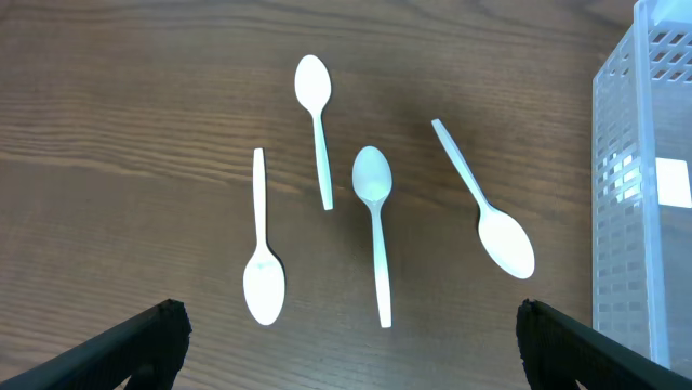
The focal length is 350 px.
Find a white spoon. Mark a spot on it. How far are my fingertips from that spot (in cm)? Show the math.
Where the fingertips would meet: pixel (344, 320), depth ≈ 9.5 cm
White spoon: pixel (263, 276), depth ≈ 31.7 cm
Ahead = object depth − fingertip depth = 31.7 − 9.5 = 22.2 cm
Right of the fingertips ≈ -7.6 cm
Down from the fingertips ≈ 4.0 cm
Distance = √(ahead² + right² + down²) = √(22.2² + (-7.6)² + 4.0²) = 23.8 cm
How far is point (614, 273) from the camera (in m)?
0.26
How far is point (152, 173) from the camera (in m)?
0.36
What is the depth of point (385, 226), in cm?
32.3
